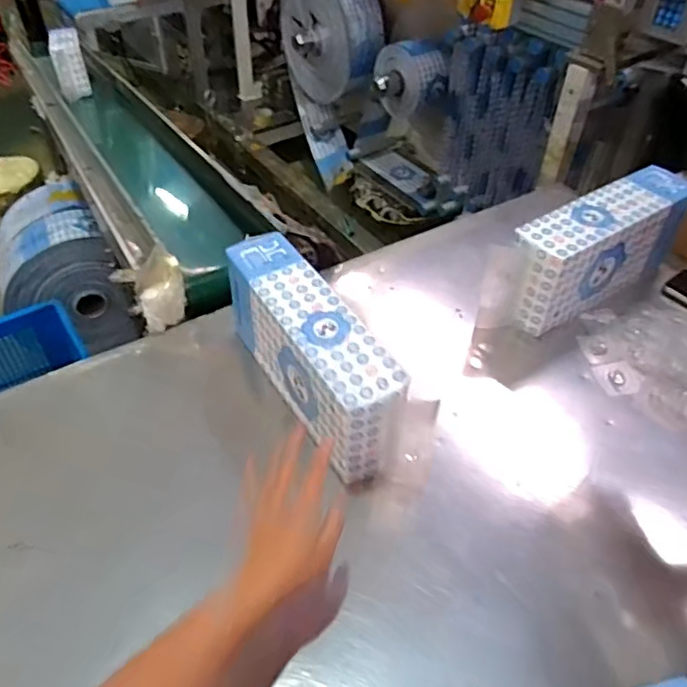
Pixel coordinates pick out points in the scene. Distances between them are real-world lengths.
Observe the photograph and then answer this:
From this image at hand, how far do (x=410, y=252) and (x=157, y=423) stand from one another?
22.00 inches

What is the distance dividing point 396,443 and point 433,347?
1.187ft

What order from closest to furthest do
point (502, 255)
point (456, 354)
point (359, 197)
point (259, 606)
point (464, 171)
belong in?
point (259, 606), point (502, 255), point (456, 354), point (464, 171), point (359, 197)

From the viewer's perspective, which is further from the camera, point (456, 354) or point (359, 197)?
point (359, 197)

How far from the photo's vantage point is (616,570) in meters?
0.831

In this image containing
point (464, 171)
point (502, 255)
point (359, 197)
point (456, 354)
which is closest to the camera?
point (502, 255)

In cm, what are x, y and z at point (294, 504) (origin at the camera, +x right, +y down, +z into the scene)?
(-4.8, 15.6, 59.2)

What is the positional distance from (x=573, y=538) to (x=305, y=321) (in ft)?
1.585

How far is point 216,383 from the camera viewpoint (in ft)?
3.216

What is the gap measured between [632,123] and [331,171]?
1219 mm

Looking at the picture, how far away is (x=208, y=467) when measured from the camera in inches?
38.15

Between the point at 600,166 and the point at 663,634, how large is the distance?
4.451 ft

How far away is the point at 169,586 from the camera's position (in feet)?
3.011

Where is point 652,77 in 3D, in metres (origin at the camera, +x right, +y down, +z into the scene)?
(0.805, -0.695, 1.557)

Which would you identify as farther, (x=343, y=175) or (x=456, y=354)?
(x=343, y=175)

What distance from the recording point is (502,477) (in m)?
0.788

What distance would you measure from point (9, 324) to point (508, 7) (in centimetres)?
143.2

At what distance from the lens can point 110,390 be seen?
3.075ft

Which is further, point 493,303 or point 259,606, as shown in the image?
point 493,303

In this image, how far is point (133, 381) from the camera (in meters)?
0.945

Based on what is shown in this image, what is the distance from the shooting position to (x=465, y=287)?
3.440 ft

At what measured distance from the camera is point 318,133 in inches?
104.38

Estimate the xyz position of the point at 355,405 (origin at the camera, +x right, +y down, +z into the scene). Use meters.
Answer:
(0.013, 0.066, 0.655)
